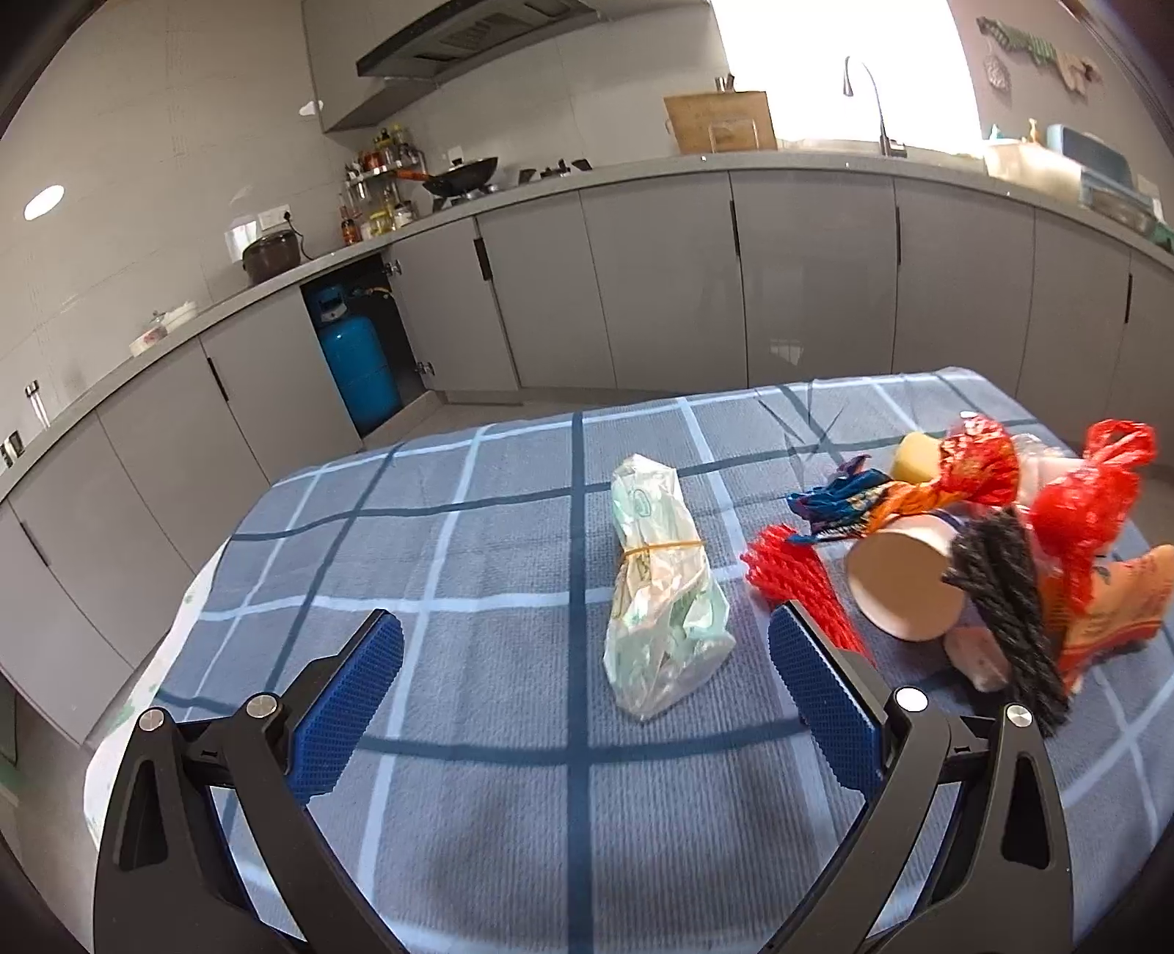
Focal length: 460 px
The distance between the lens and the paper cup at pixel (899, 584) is 0.192 meters.
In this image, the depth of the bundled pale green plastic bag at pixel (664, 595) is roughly 0.226 meters.
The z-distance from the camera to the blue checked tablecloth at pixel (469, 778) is 0.186 meters.
